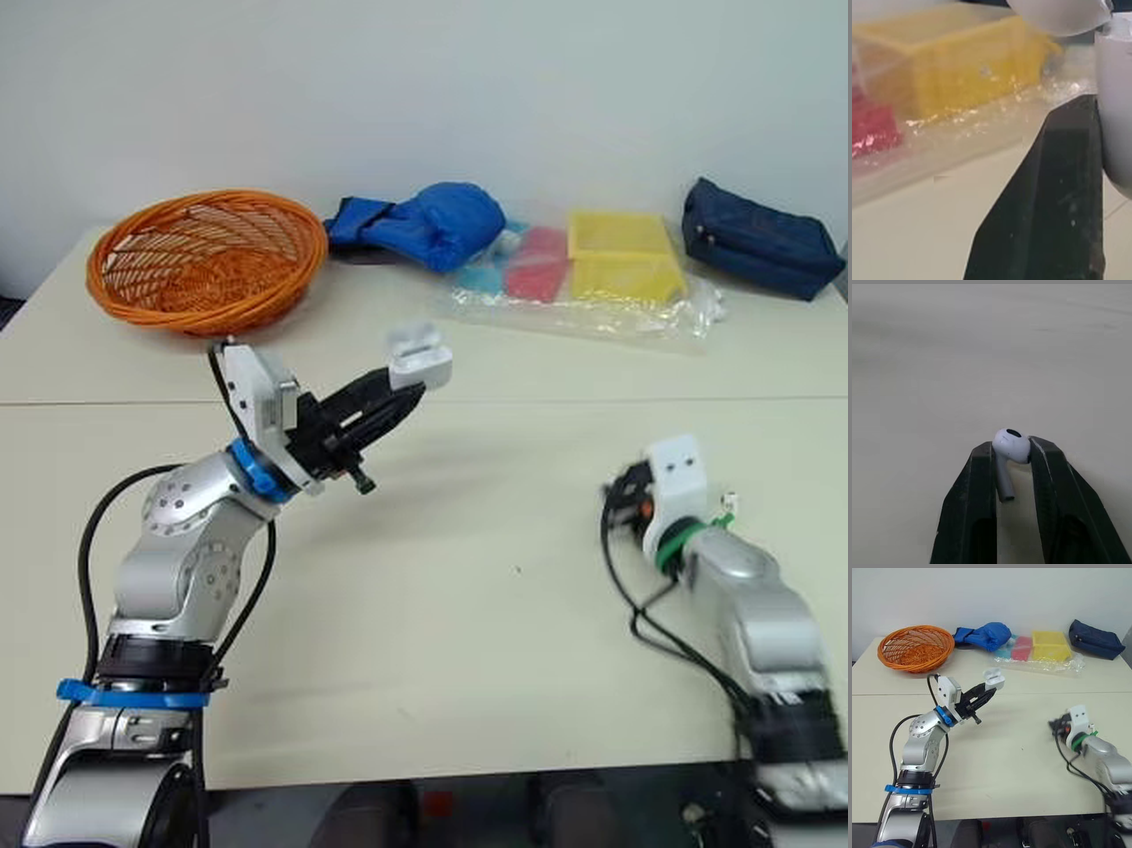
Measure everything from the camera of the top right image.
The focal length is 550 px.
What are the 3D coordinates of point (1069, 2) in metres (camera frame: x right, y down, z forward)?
(0.012, -0.022, 0.086)

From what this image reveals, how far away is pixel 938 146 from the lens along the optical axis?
0.468 metres

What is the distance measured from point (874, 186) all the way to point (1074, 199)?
36.8cm

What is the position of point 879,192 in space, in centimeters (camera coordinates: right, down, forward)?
(-7.7, 3.5, 41.6)

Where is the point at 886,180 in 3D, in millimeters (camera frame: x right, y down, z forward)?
(-75, 29, 428)

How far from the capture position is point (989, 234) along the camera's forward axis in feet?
0.228

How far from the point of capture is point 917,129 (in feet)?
1.620

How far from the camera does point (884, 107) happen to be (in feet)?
1.668

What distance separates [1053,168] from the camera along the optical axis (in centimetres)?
7.5

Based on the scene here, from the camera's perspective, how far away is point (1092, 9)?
0.086 metres

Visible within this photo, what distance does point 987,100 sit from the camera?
1.762 feet

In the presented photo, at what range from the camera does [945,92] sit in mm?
515

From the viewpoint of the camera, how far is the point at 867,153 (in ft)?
1.526
